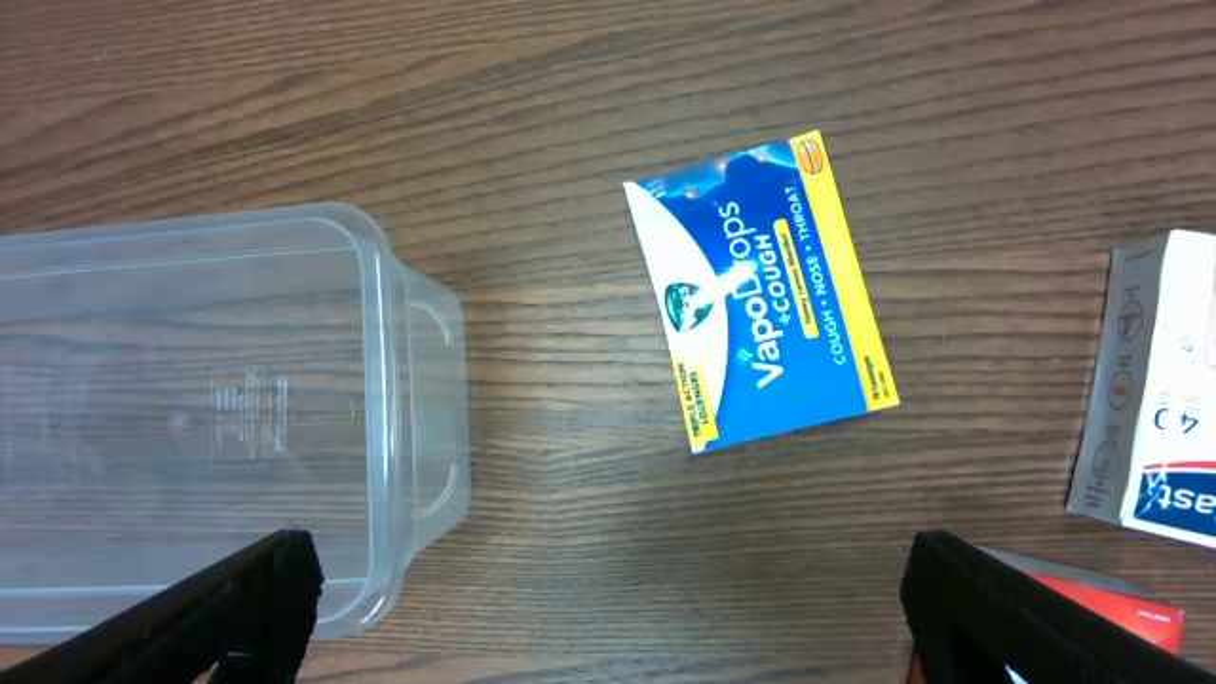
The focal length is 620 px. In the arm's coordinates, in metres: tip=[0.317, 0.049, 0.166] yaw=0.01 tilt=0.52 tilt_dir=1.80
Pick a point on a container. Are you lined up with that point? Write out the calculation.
Container: pixel (234, 405)
Going straight down, the gripper lands at: (653, 449)
Error right in the picture ≈ -0.204 m
Error up in the picture ≈ 0.015 m
Picture right, in the arm's axes = (cos(yaw), sin(yaw)) = (cos(0.01), sin(0.01)) = (1.000, 0.010)
Picture up, in the arm's axes = (-sin(yaw), cos(yaw)) = (-0.010, 1.000)
Move = error right × picture right + error up × picture up = -0.204 × (1.000, 0.010) + 0.015 × (-0.010, 1.000) = (-0.204, 0.013) m
New position = tip + move = (0.317, 0.049) + (-0.204, 0.013) = (0.113, 0.062) m
Length of the move = √((-0.204)² + 0.013²) = 0.204 m
Lined up (within 0.02 m)? 0.204 ≥ 0.02, so no
